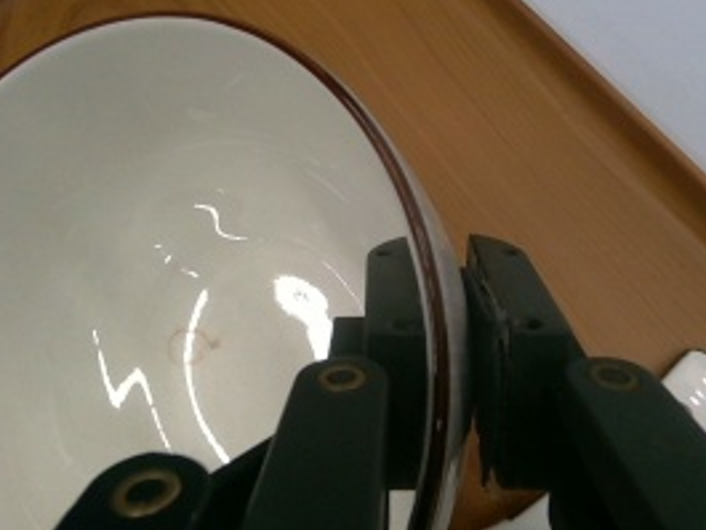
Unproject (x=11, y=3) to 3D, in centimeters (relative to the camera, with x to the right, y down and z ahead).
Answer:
(-15.0, -11.6, 26.3)

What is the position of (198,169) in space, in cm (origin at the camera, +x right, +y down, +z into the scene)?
(-3.7, -2.3, 14.2)

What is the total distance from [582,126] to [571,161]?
12 mm

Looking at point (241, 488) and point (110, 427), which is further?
point (110, 427)

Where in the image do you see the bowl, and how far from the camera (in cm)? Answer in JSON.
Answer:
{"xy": [97, 304], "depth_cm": 15.8}

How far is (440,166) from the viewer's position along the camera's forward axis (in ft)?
0.613

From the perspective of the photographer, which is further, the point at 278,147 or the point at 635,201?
the point at 635,201

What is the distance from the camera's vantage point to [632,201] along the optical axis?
6.56 inches

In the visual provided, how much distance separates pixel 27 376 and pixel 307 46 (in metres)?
0.141

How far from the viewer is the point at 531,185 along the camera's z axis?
17.7cm

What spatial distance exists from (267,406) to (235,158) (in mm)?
69

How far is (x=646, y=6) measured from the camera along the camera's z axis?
7.21 inches

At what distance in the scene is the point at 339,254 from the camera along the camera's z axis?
0.137 metres

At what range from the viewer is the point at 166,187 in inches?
5.81

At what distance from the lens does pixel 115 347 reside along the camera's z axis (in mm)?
158

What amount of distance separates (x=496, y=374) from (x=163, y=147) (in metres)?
0.099

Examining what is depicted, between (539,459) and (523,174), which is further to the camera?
(523,174)

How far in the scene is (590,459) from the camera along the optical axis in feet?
0.194
